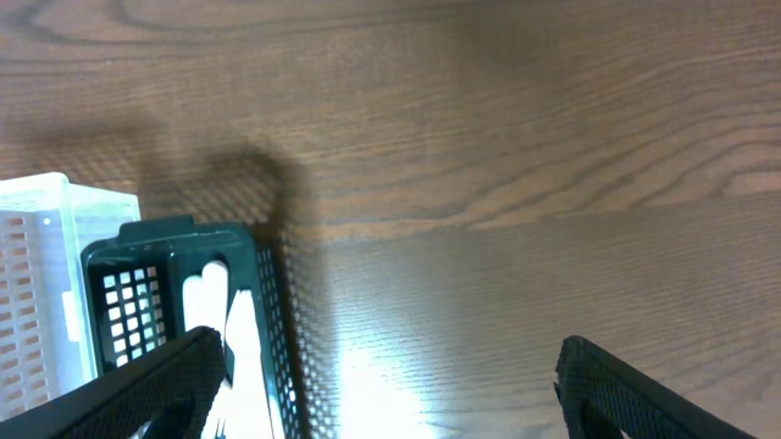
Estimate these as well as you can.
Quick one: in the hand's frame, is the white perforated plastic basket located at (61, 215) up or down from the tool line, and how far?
The TCP, moving up or down in gripper coordinates to center on the white perforated plastic basket located at (61, 215), needs to go 4.2 centimeters down.
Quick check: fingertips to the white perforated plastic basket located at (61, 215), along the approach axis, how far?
Still 17.9 centimeters.
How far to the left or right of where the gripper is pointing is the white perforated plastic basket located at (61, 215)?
For the white perforated plastic basket located at (61, 215): 23.1 centimeters to the left.
